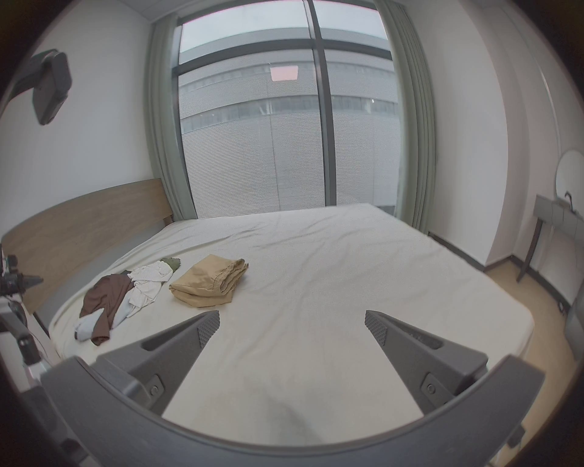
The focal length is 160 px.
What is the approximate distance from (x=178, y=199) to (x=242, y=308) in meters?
1.414

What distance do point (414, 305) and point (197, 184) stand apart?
1.814 meters

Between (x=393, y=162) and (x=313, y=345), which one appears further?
(x=393, y=162)

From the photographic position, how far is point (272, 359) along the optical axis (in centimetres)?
28.1

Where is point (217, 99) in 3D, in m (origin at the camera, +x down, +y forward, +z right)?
(-1.263, 1.110, -0.691)

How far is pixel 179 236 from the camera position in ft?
3.265

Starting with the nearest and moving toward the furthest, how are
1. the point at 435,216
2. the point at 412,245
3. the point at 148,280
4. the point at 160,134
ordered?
the point at 148,280
the point at 412,245
the point at 160,134
the point at 435,216

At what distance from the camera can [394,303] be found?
14.63 inches

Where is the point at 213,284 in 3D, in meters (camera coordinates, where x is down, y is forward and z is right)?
(0.150, 0.439, -0.236)

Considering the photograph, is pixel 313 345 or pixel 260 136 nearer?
pixel 313 345

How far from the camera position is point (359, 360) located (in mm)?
255

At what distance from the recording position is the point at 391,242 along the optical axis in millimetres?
689

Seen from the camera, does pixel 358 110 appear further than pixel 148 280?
Yes

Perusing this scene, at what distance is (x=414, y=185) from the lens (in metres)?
1.227

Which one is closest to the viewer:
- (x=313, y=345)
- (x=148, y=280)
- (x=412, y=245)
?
(x=313, y=345)

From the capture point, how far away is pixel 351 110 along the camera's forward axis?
1.125 meters

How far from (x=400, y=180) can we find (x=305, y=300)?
1487mm

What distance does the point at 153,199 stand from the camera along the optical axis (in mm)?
1122

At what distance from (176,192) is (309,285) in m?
1.501

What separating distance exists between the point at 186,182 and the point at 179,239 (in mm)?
681

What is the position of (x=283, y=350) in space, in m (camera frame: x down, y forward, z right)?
(0.255, 0.299, -0.019)

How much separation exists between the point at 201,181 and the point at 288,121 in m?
1.012

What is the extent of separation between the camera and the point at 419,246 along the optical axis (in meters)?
0.624
